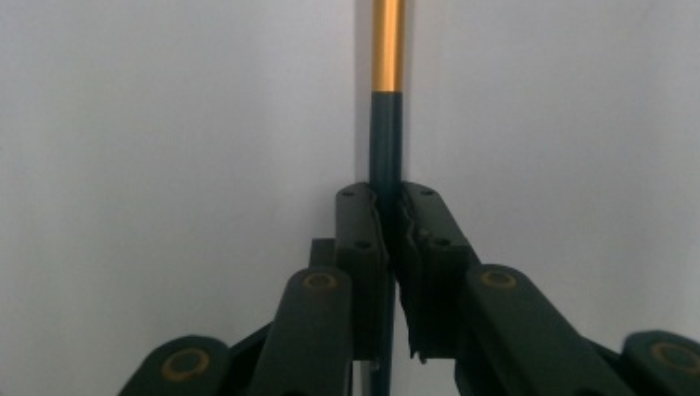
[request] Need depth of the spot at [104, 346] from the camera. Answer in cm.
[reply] 12.1
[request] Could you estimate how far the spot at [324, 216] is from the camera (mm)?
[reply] 111
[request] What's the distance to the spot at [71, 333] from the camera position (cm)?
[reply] 12.0
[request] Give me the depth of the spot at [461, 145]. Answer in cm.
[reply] 10.7
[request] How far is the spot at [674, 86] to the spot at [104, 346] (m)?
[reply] 0.175
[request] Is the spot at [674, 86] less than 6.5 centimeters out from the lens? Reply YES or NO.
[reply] NO.
